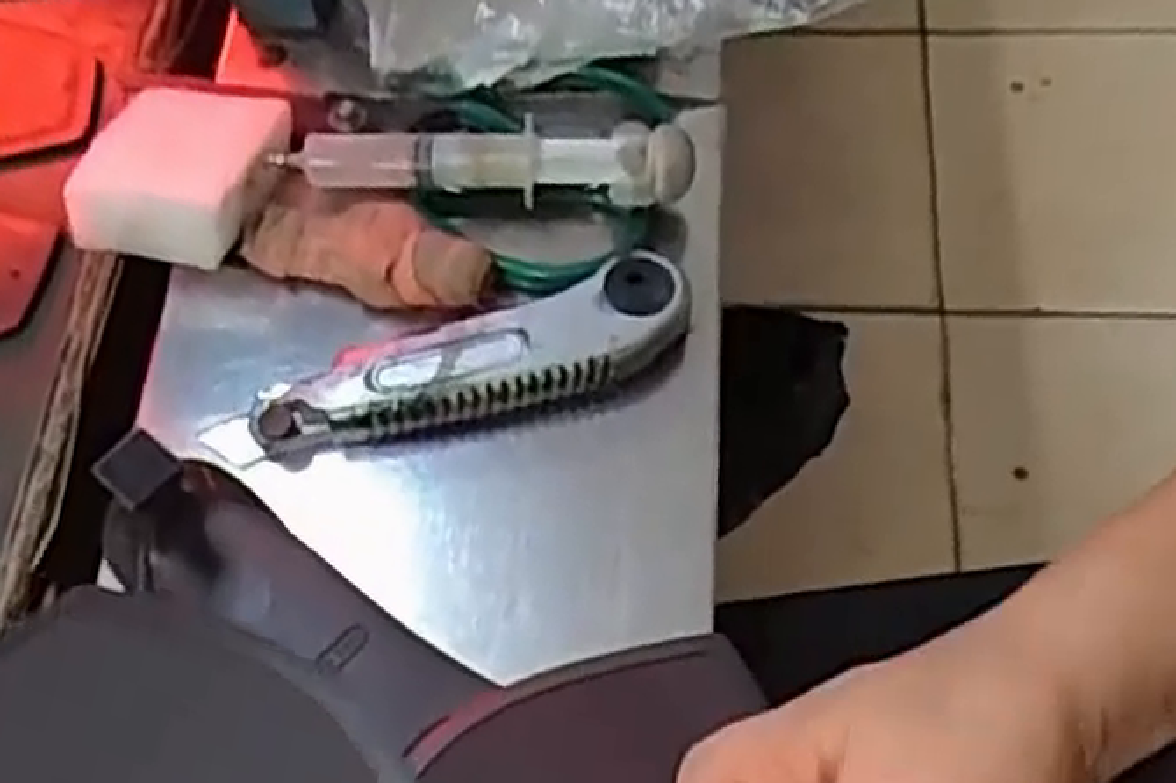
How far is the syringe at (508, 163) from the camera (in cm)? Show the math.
Edge pixels: (268, 158), (695, 158)
Physical span across the line of sight ≈ 14.9 cm
Apparent span = 695 - 268 = 427 px
Focal length ≈ 1360 px
Depth = focal length * physical span / apparent span = 1360 * 14.9 / 427 = 47.5 cm
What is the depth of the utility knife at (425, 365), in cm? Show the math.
Edge pixels: (217, 455), (689, 294)
Physical span across the line of sight ≈ 16.4 cm
Apparent span = sqrt((689 - 217)^2 + (455 - 294)^2) = 499 px
Depth = focal length * physical span / apparent span = 1360 * 16.4 / 499 = 44.7 cm
